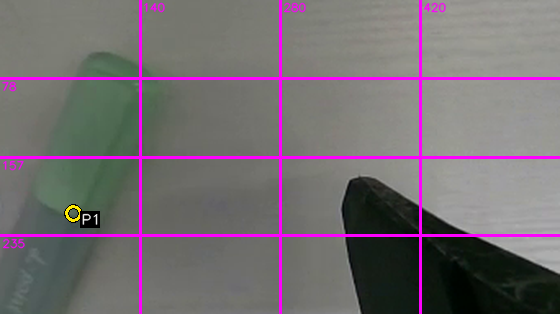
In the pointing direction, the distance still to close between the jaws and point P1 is 0.5 inches.
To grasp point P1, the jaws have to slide left.
